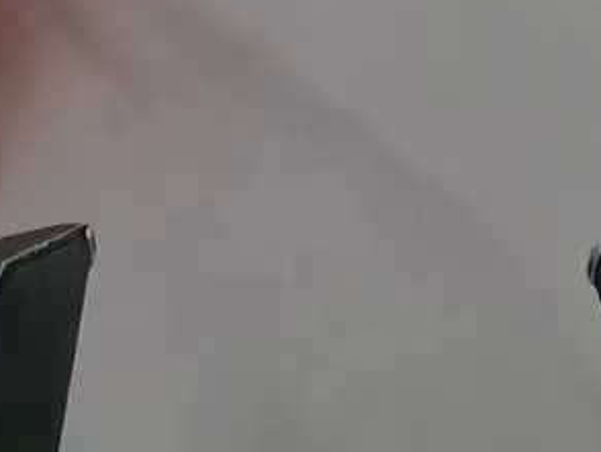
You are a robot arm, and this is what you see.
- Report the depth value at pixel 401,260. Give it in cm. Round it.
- 19 centimeters
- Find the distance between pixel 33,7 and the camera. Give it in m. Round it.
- 0.26 meters
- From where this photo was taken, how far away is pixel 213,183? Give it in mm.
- 215 millimeters
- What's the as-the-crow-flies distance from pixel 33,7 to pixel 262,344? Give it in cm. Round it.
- 15 centimeters
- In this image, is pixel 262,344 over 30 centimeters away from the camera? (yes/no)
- No
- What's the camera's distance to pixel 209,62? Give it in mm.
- 239 millimeters
